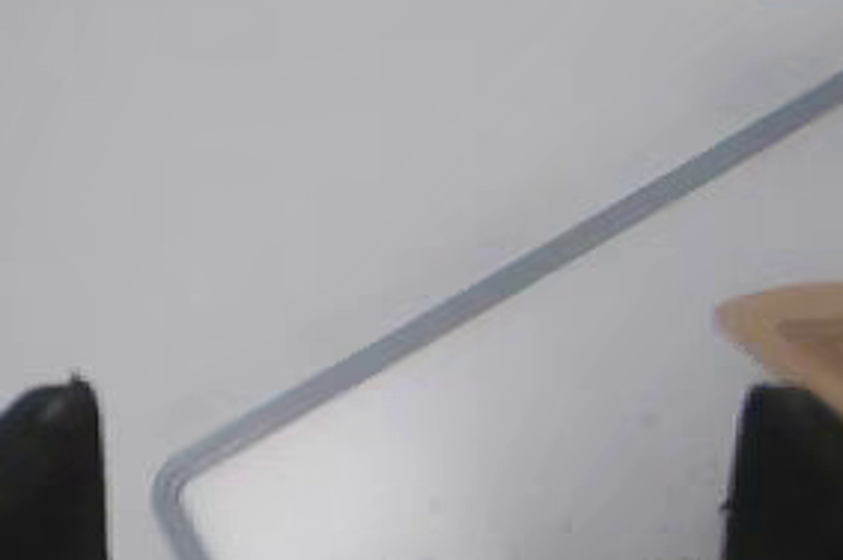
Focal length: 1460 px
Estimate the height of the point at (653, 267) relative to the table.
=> 0.0 cm
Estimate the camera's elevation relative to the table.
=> 40.2 cm
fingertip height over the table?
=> 27.9 cm
